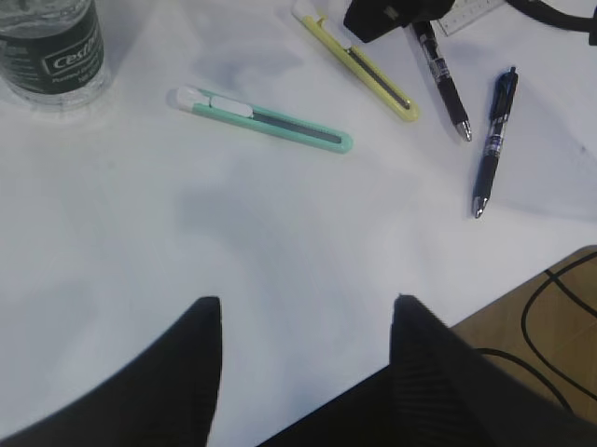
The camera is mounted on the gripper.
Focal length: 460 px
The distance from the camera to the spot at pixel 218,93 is 0.325 metres.
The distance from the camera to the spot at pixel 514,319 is 1.039 metres.
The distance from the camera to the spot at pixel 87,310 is 0.267 metres.
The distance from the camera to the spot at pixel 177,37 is 0.327 metres.
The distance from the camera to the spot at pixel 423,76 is 0.380 metres.
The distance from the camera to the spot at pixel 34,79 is 0.249 metres.
